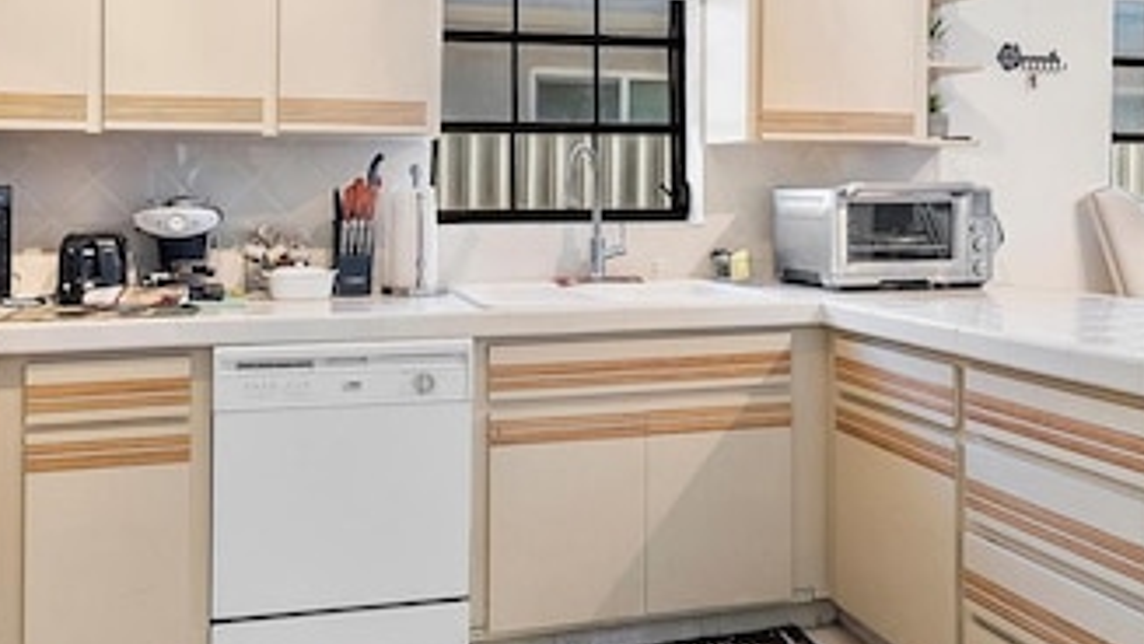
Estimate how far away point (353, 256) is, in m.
2.977
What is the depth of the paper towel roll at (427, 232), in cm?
302.0
